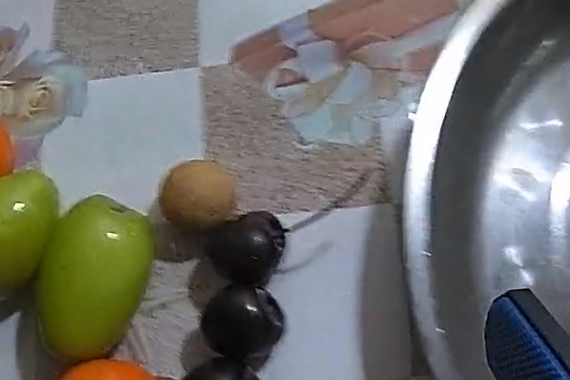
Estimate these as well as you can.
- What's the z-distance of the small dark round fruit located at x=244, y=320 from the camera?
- ~0.171 m.
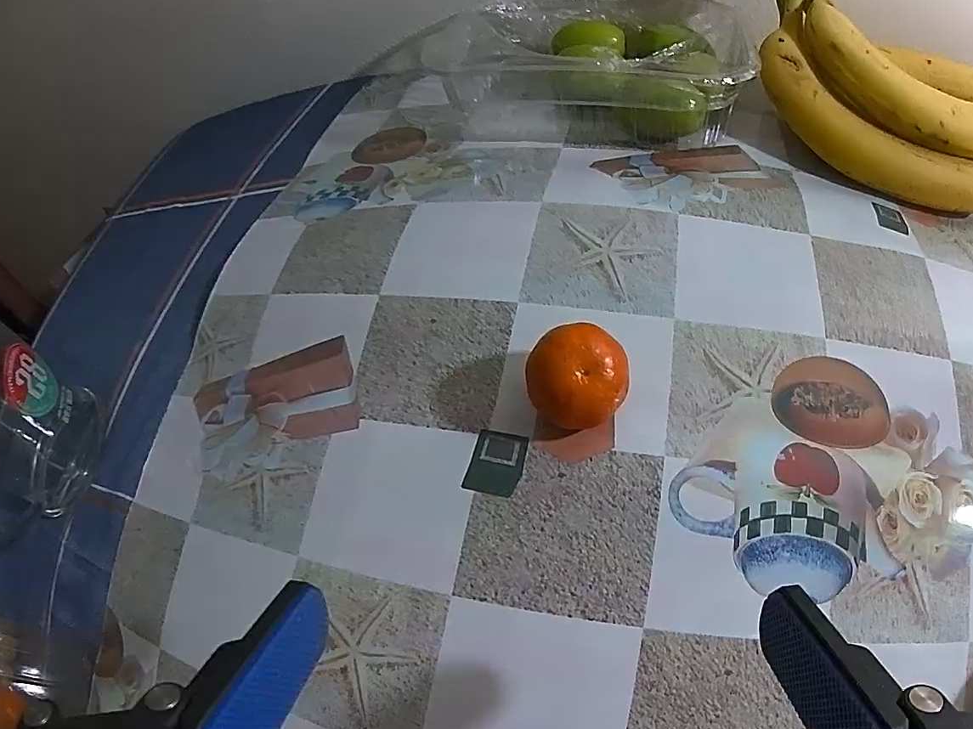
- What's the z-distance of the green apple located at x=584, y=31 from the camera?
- ~0.274 m.
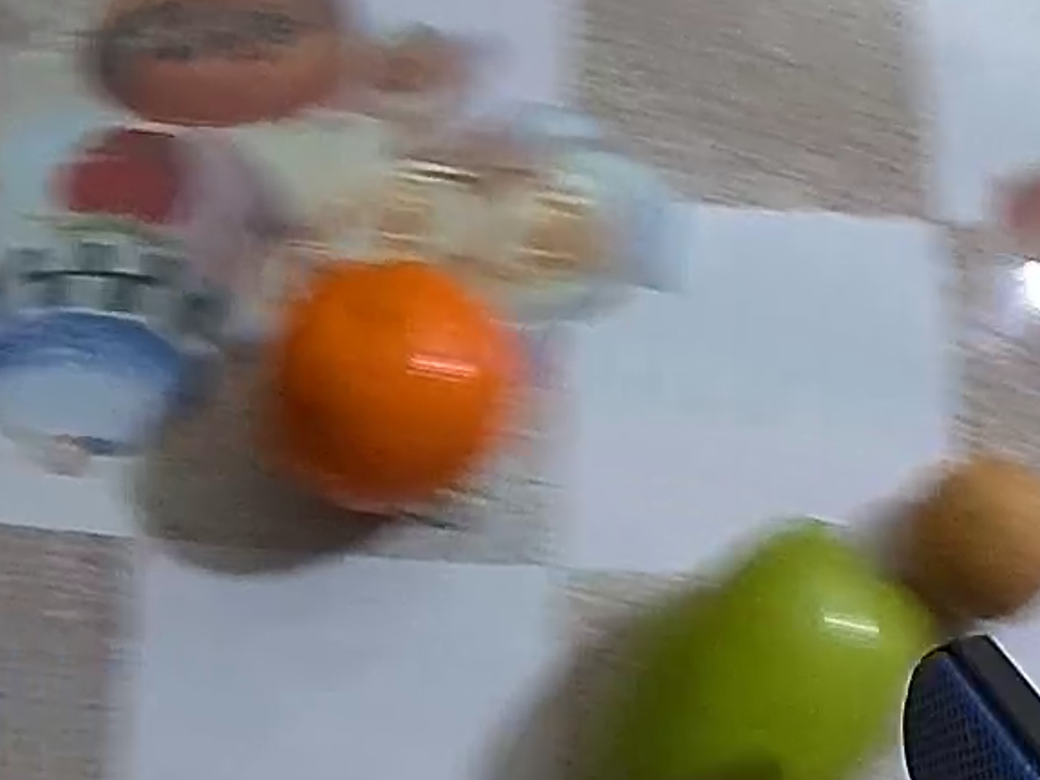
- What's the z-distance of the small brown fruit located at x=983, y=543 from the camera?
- ~0.145 m.
